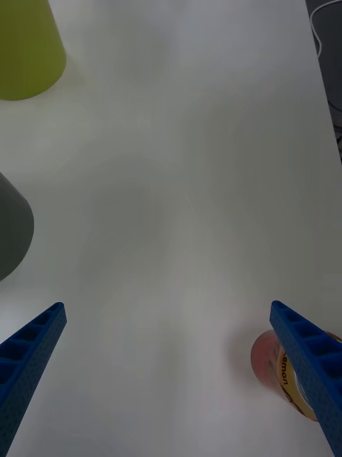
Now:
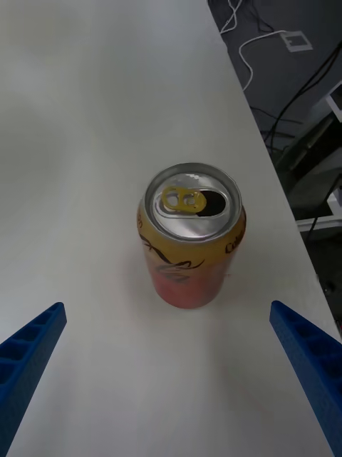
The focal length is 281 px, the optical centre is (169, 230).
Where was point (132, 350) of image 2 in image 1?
[234, 414]
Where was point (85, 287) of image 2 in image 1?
[196, 353]
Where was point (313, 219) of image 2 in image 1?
out of view
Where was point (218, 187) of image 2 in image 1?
out of view
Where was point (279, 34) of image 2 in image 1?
out of view
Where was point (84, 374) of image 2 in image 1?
[197, 426]
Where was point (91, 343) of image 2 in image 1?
[202, 402]
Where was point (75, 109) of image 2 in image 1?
[179, 162]
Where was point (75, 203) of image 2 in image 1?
[184, 269]
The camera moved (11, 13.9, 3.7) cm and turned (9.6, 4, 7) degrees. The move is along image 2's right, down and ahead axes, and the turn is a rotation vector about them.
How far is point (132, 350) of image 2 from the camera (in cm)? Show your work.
Same point in image 1: (234, 414)
Lens distortion: small
With the camera's turn undone = (234, 414) rotated by (-9.6, -4, -7) degrees = (248, 476)
Disparity in y = 476 - 350 = 126 px
Pixels from centre = 476 - 230 = 246 px
Depth = (focal length · move down - pixels from centre · move ahead) / disparity = (281 · 13.9 - 246 · 3.7) / 126 = (3905.9 - 910.2) / 126 = 2995.7 / 126 = 23.8 cm
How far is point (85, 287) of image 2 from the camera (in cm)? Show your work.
Same point in image 1: (196, 353)
Lens distortion: small
With the camera's turn undone = (196, 353) rotated by (-9.6, -4, -7) degrees = (197, 409)
Disparity in y = 409 - 287 = 122 px
Pixels from centre = 409 - 230 = 179 px
Depth = (focal length · move down - pixels from centre · move ahead) / disparity = (281 · 13.9 - 179 · 3.7) / 122 = (3905.9 - 662.3) / 122 = 3243.6 / 122 = 26.6 cm
